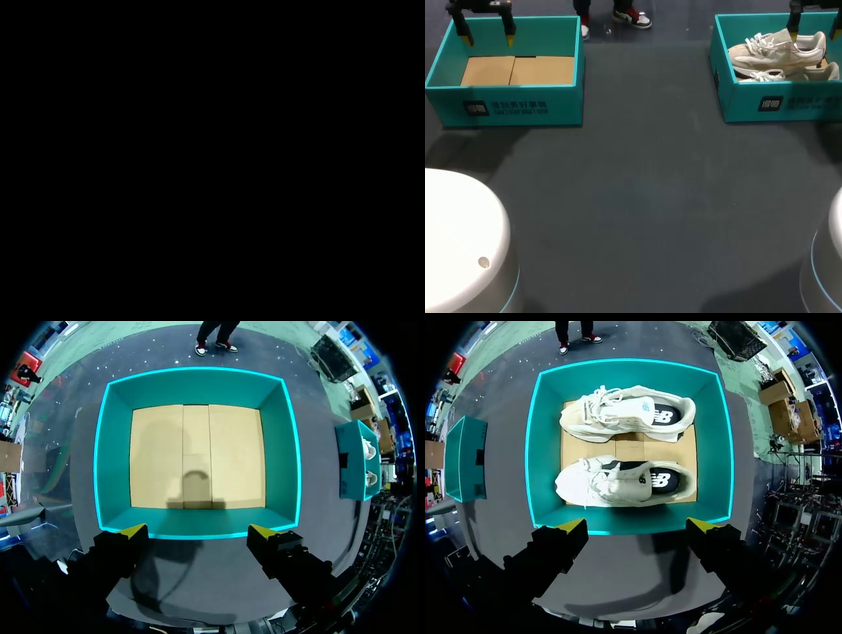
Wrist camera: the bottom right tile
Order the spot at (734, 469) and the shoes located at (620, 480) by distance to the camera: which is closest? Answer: the shoes located at (620, 480)
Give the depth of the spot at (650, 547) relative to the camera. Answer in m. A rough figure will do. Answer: 0.35 metres
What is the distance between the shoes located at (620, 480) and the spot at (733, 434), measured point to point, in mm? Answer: 396 millimetres
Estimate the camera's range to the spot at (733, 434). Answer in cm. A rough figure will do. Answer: 36 centimetres
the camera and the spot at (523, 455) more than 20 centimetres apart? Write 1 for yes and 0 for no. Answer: 1
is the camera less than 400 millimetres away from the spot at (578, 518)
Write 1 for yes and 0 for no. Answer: 1
